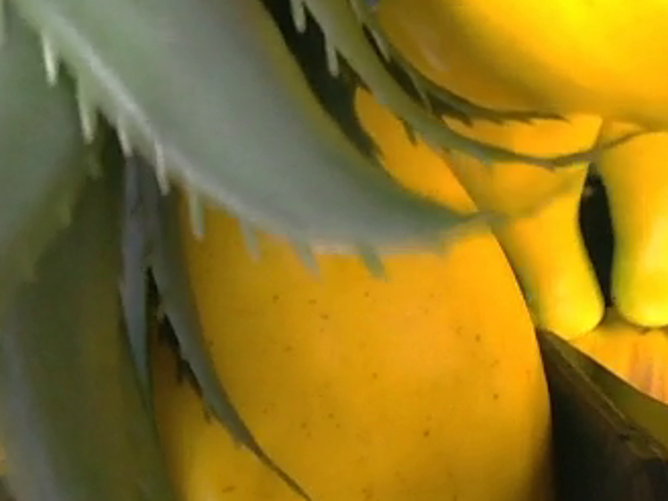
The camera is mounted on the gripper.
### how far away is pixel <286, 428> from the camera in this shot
3.6 inches

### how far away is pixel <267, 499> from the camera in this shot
3.6 inches

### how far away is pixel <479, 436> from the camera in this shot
3.8 inches

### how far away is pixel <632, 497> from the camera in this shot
3.1 inches

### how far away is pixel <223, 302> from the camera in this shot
3.5 inches

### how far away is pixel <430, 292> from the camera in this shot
3.8 inches

